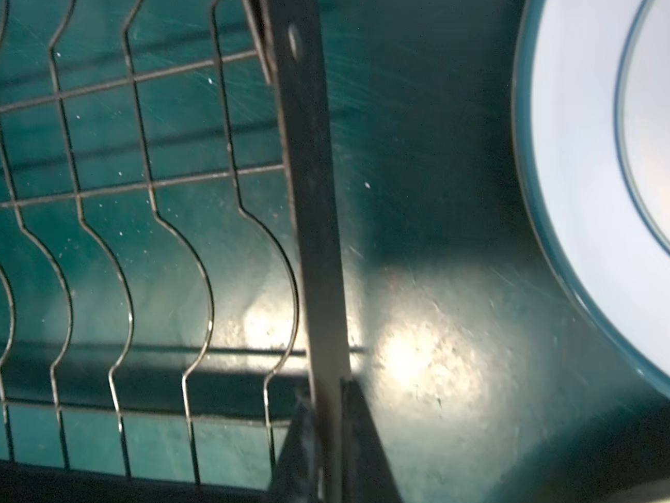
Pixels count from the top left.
If I want the fingers aimed exactly at the white plate at (x=664, y=73), how do I shift them without going forward? Use a full sentence. -> Aligning the claw with the white plate at (x=664, y=73) in the end effector's frame takes 107 millimeters right and 74 millimeters up.
Along the tool's pointing axis, how far past the tip is the white plate at (x=664, y=73)? Use a full sentence. -> For the fingertips to be even with the white plate at (x=664, y=73), the arm must advance 50 millimeters.
